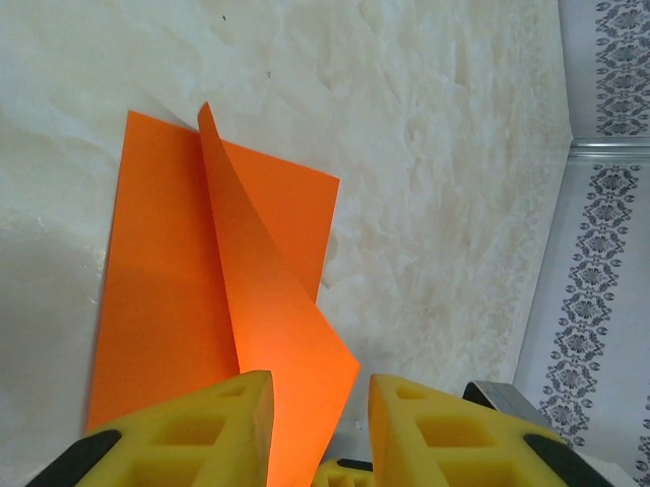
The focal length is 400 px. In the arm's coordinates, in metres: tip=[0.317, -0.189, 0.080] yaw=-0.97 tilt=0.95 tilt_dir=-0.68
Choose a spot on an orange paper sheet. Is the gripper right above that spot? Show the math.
Orange paper sheet: at (221, 223)
Where the gripper would land: (163, 323)
Error right in the picture ≈ 0.018 m
Error up in the picture ≈ 0.032 m
Picture right, in the arm's axes = (cos(yaw), sin(yaw)) = (cos(-0.97), sin(-0.97)) = (0.565, -0.825)
Picture up, in the arm's axes = (-sin(yaw), cos(yaw)) = (0.825, 0.565)
Move = error right × picture right + error up × picture up = 0.018 × (0.565, -0.825) + 0.032 × (0.825, 0.565) = (0.037, 0.003) m
Target = tip + move = (0.317, -0.189) + (0.037, 0.003) = (0.354, -0.186) m
Distance to move = √(0.037² + 0.003²) = 0.037 m
Lined up (within 0.02 m)? 0.037 ≥ 0.02, so no
